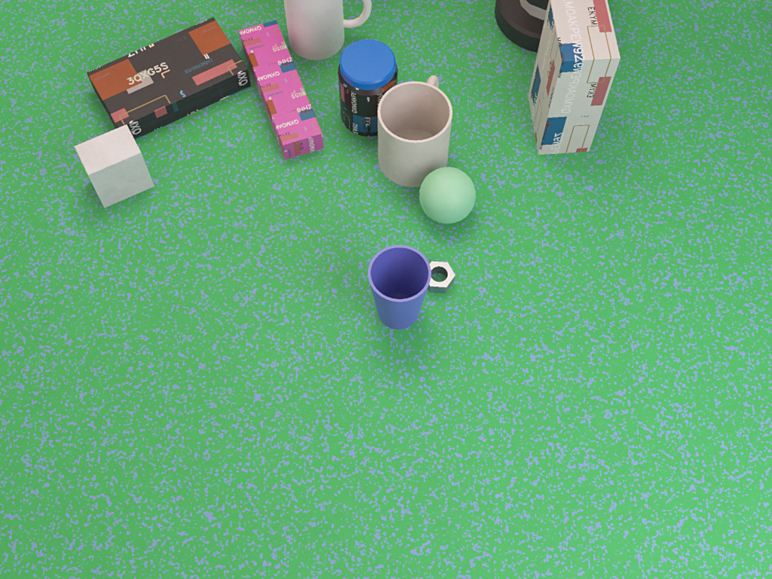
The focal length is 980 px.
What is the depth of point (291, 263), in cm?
116.0
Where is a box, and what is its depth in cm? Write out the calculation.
Pixel: (170, 78)
Endpoints: (105, 108), (234, 49)
Size in the image = √((234 - 105)² + (108 - 49)²) = 142 px
Actual size ≈ 17.9 cm
Depth = focal length · actual size / size in the image = 980 · 17.9 / 142 = 123.5 cm
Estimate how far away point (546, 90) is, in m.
1.154
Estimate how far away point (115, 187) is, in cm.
116.9
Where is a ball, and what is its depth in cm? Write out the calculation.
Pixel: (447, 195)
Endpoints: (419, 195), (475, 195)
Size in the image = 475 - 419 = 56 px
Actual size ≈ 6.5 cm
Depth = focal length · actual size / size in the image = 980 · 6.5 / 56 = 113.8 cm
